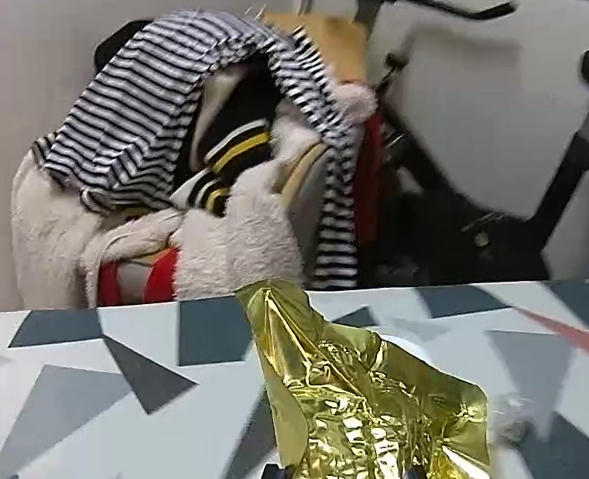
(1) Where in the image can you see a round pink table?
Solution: I can't see the round pink table here.
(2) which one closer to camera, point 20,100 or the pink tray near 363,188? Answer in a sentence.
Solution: There isn't a pink tray in this view.
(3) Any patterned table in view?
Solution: yep
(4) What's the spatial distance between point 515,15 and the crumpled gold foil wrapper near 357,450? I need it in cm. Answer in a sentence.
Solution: As the crow flies, point 515,15 to the crumpled gold foil wrapper near 357,450 is 131.7 centimeters.
